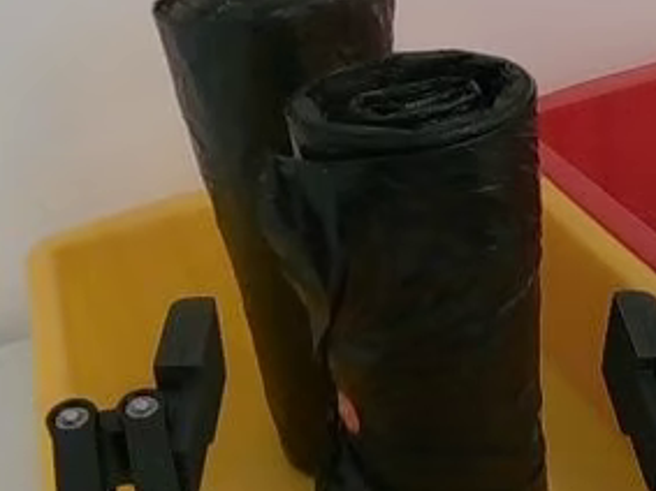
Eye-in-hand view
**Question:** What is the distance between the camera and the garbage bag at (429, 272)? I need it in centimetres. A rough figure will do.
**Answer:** ~17 cm.

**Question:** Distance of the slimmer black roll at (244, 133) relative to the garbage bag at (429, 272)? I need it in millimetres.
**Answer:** ~80 mm.

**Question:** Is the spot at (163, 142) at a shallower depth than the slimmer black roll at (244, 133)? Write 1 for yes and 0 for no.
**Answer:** 0

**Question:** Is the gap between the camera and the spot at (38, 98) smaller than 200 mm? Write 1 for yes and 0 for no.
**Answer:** 0

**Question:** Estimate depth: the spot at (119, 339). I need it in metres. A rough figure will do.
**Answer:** ~0.34 m.

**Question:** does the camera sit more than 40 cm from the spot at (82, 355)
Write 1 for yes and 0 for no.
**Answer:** 0

